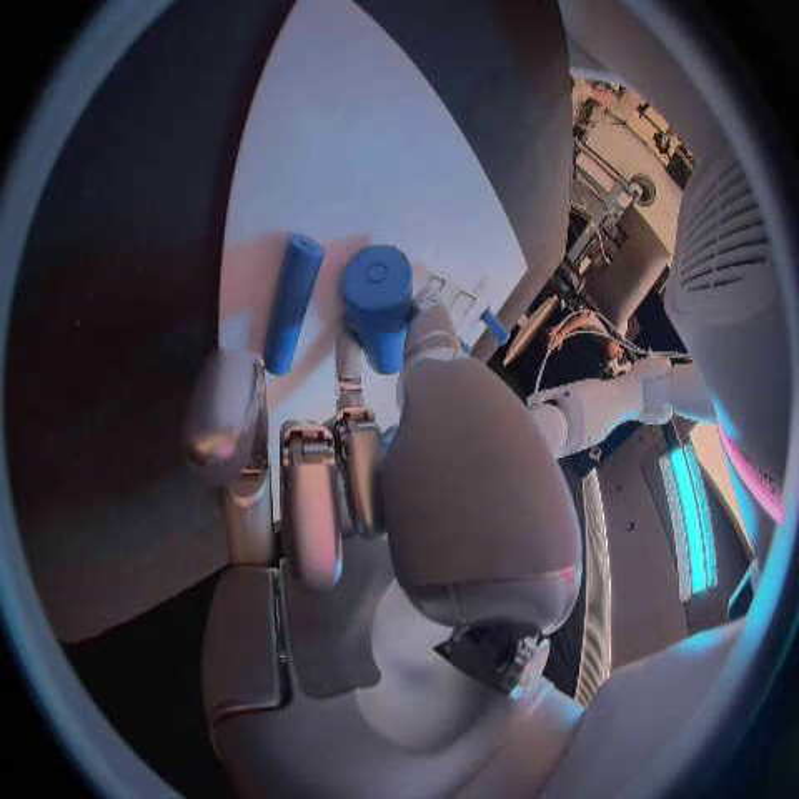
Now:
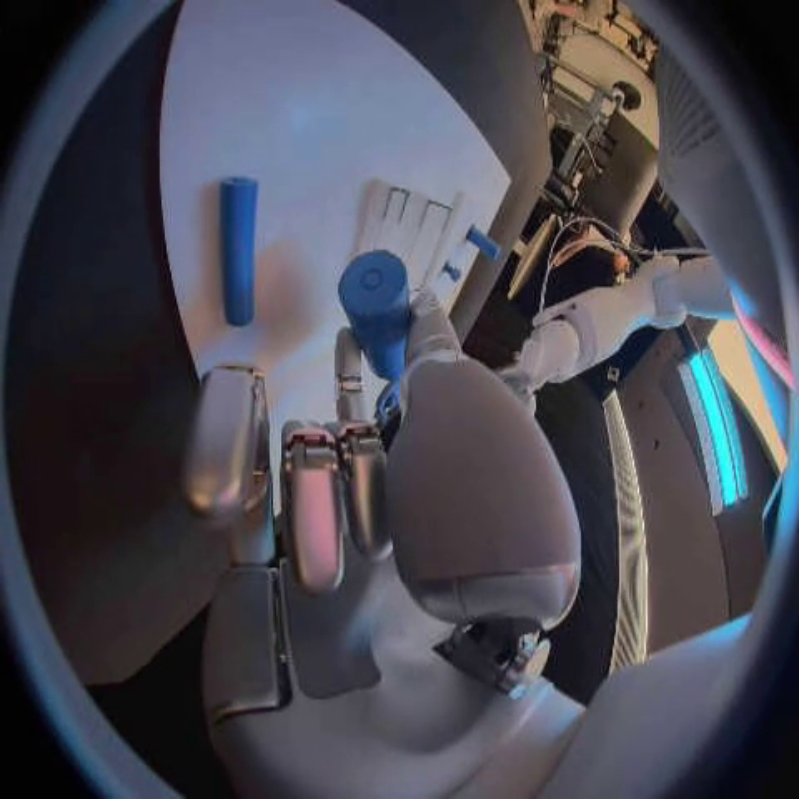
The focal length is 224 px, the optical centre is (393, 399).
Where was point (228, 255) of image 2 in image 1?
[284, 315]
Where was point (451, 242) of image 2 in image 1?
[467, 321]
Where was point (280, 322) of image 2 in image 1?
[308, 372]
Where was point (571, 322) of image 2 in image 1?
[563, 408]
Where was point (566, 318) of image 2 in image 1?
[558, 404]
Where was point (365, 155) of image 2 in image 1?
[415, 240]
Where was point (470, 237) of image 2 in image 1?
[483, 317]
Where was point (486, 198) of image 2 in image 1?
[504, 284]
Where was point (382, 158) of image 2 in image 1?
[428, 245]
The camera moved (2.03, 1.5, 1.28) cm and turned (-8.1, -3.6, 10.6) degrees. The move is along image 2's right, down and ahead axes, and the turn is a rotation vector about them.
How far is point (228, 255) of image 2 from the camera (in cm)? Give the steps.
Same point in image 1: (284, 315)
Lens distortion: too large to triangulate
Depth by eye ≈ 6.6 cm
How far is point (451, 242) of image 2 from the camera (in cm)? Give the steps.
Same point in image 1: (467, 321)
Lens distortion: too large to triangulate
Depth by eye ≈ 22.4 cm
